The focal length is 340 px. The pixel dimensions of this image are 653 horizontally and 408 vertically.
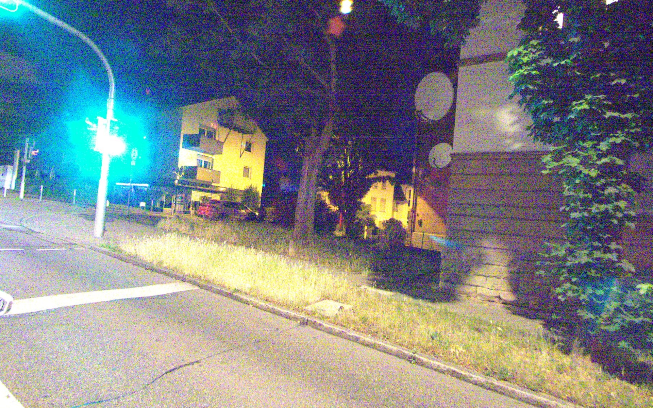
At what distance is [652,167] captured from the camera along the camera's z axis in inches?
227

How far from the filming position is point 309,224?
39.5 ft

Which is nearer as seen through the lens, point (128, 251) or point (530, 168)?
point (530, 168)

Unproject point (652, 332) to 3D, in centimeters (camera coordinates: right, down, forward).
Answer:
(339, 120, 351)

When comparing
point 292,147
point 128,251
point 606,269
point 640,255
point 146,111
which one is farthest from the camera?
point 146,111

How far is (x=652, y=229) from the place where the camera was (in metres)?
5.61

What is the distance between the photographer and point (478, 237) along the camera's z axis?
23.0 ft

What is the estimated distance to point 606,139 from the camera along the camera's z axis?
13.0ft

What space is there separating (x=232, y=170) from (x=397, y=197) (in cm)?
2086

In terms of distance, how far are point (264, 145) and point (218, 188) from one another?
315 inches

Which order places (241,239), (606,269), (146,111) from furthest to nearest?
(146,111) > (241,239) > (606,269)

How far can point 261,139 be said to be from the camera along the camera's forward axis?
124ft

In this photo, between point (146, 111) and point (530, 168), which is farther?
point (146, 111)

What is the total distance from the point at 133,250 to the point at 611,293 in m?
8.38

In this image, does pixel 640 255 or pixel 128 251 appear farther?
pixel 128 251

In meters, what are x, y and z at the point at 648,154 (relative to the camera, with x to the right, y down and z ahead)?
(3.82, -0.67, 4.00)

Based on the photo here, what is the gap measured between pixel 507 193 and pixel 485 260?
136 centimetres

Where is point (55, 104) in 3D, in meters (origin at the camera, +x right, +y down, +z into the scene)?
(-18.29, -7.05, 22.56)

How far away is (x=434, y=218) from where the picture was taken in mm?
20656

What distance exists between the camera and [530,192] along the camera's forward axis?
6567 millimetres

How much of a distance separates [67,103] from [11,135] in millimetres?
4772

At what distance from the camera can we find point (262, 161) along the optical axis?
3816 centimetres

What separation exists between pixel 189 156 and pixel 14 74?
12438 millimetres
